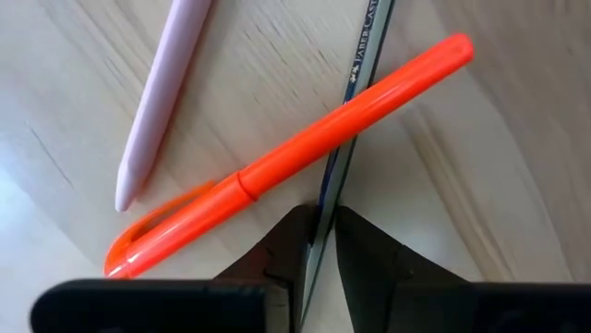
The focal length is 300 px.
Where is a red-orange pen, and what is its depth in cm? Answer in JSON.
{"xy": [295, 153], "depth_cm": 8.7}
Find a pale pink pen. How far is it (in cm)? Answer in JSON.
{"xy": [162, 92], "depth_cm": 9.4}
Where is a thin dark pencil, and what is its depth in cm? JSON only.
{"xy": [365, 55], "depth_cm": 9.2}
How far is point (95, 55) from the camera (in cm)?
9.4
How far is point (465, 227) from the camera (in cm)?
11.1
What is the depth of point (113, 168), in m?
0.103
